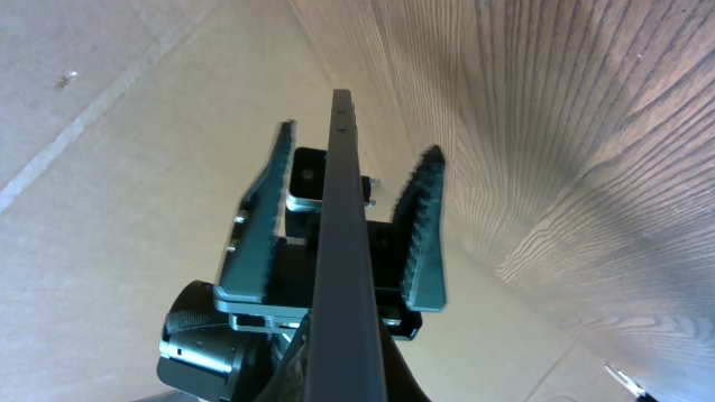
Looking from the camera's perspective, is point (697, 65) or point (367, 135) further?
point (367, 135)

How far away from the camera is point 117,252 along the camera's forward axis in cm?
49.9

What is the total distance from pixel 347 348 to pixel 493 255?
71.5 centimetres

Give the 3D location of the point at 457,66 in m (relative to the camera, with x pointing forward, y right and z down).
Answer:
(0.298, 0.082, -0.110)

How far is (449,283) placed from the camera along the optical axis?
0.925 metres

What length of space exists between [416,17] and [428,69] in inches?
2.24

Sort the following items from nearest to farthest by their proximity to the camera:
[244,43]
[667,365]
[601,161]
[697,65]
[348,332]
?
1. [348,332]
2. [697,65]
3. [601,161]
4. [244,43]
5. [667,365]

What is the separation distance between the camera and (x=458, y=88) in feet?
1.061

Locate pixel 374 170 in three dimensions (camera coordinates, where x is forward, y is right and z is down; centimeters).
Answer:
(87.4, 4.0, -7.4)

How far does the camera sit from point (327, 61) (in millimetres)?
502

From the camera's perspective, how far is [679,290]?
33.3 centimetres

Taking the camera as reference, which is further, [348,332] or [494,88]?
[494,88]

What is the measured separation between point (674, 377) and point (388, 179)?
1.916 ft

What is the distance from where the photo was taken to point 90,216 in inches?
17.09

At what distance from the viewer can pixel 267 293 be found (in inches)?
6.73

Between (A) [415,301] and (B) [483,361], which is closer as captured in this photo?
(A) [415,301]

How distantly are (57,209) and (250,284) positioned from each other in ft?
1.219

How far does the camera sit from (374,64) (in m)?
0.407

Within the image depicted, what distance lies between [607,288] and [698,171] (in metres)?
0.284

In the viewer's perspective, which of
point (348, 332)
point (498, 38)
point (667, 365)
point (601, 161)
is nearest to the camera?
point (348, 332)

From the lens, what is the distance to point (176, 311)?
0.239 metres

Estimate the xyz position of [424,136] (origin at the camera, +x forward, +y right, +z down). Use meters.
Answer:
(0.471, 0.087, -0.083)

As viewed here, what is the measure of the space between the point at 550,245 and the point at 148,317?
0.660m
